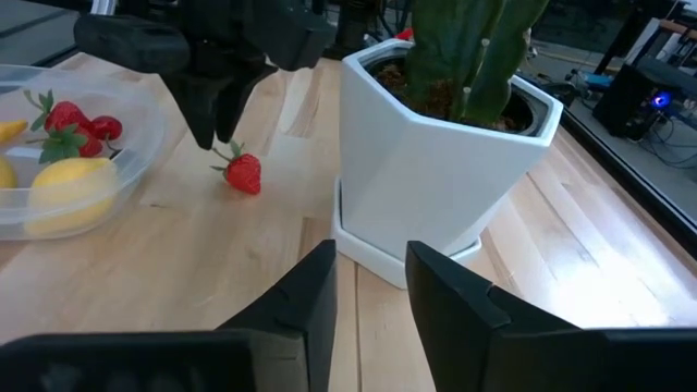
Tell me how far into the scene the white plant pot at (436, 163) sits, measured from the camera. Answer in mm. 191 mm
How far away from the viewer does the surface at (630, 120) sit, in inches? 111.3 in
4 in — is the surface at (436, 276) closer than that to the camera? yes
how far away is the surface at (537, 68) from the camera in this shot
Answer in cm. 377.8 cm
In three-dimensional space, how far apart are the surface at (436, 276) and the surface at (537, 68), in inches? 174.4 in
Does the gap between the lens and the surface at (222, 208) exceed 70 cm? no
